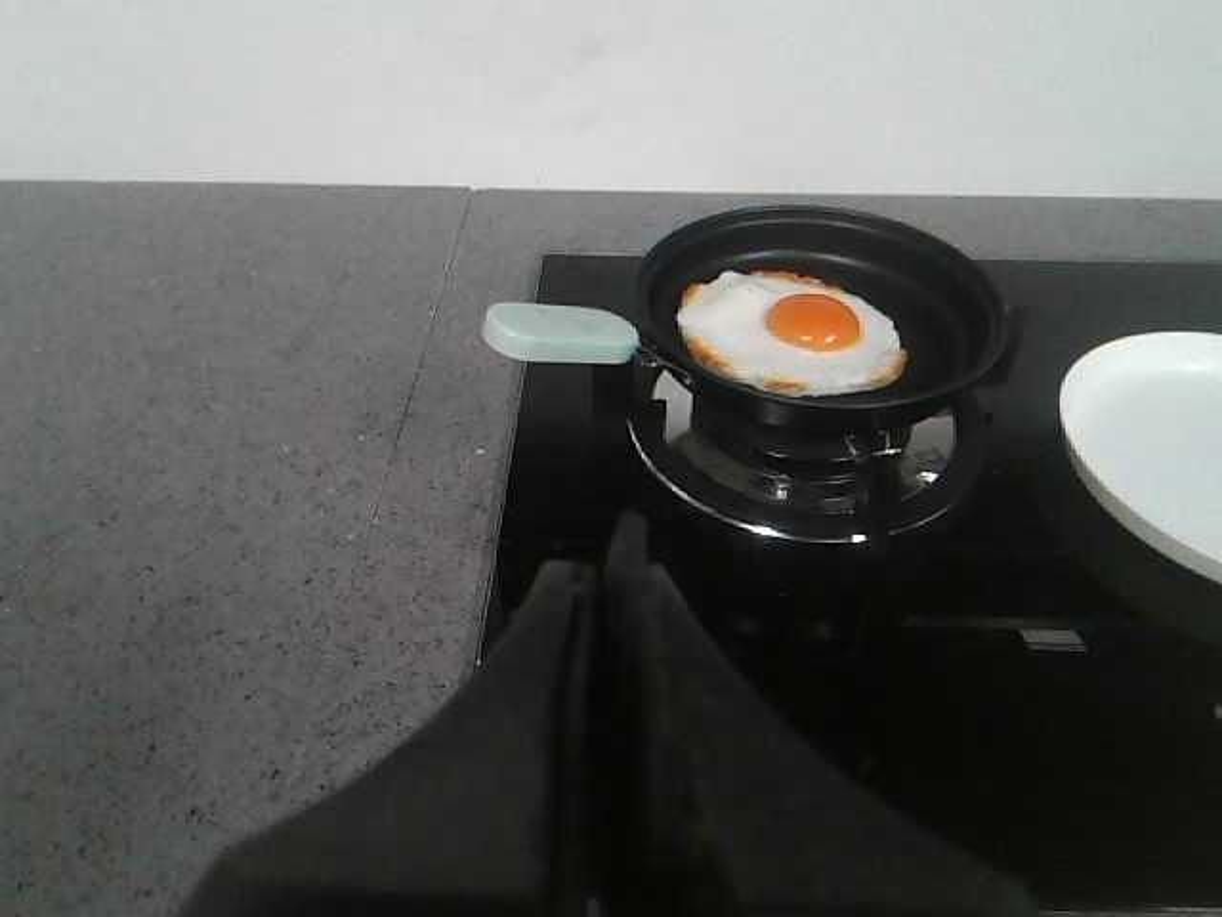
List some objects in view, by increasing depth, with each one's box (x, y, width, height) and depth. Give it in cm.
black gas stove: [485, 262, 737, 649], 37.5 cm
fried egg: [678, 271, 229, 124], 42.2 cm
black frying pan: [485, 204, 525, 230], 43.7 cm
white plate: [1060, 332, 162, 251], 48.5 cm

